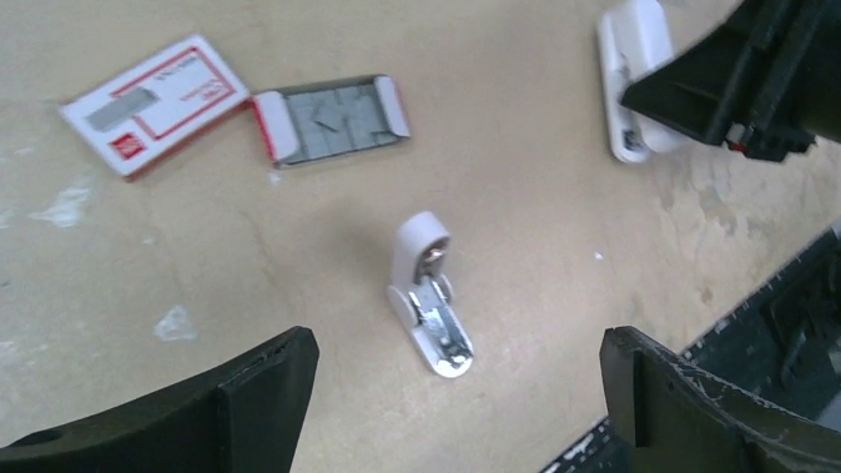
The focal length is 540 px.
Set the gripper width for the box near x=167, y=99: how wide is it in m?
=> roughly 0.039 m
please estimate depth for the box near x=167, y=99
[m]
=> roughly 0.243 m
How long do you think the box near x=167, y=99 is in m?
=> roughly 0.068 m
